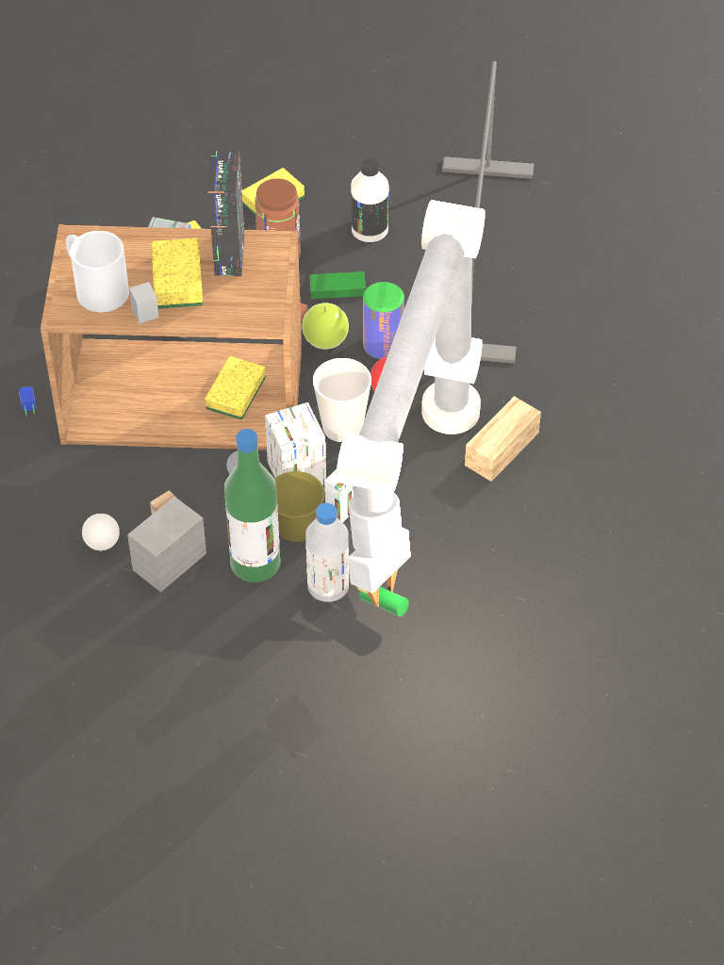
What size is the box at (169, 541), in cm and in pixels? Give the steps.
True size ≈ 13.7 cm
Edges: (135, 571), (200, 515)
Apparent size = √((200 - 135)² + (571 - 515)²) = 86 px
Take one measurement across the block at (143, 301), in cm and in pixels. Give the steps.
True size ≈ 5.5 cm
Edges: (139, 284), (149, 320)
Apparent size = √((149 - 139)² + (320 - 284)²) = 37 px
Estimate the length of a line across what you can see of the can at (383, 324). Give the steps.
True size ≈ 12.6 cm
Edges: (383, 282), (383, 356)
Apparent size = 356 - 282 = 74 px
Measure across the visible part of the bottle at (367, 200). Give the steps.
True size ≈ 6.0 cm
Edges: (352, 200), (387, 200)
Apparent size = 387 - 352 = 35 px
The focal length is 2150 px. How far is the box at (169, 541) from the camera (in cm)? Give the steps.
Depth = focal length × true size / apparent size = 2150 × 13.7 / 86 = 342.5 cm
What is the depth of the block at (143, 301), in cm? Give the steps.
Depth = focal length × true size / apparent size = 2150 × 5.5 / 37 = 319.6 cm
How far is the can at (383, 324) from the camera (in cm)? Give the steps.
Depth = focal length × true size / apparent size = 2150 × 12.6 / 74 = 366.1 cm
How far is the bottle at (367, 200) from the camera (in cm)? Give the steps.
Depth = focal length × true size / apparent size = 2150 × 6.0 / 35 = 368.6 cm
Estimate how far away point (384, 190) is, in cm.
361.3
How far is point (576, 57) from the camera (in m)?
3.983
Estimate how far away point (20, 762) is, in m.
3.055
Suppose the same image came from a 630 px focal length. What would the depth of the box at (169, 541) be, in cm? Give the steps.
Depth = focal length × true size / apparent size = 630 × 13.7 / 86 = 100.4 cm
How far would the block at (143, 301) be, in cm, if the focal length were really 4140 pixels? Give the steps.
Depth = focal length × true size / apparent size = 4140 × 5.5 / 37 = 615.4 cm
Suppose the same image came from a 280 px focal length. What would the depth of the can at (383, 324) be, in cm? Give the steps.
Depth = focal length × true size / apparent size = 280 × 12.6 / 74 = 47.7 cm
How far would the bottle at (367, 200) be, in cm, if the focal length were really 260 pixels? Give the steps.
Depth = focal length × true size / apparent size = 260 × 6.0 / 35 = 44.6 cm
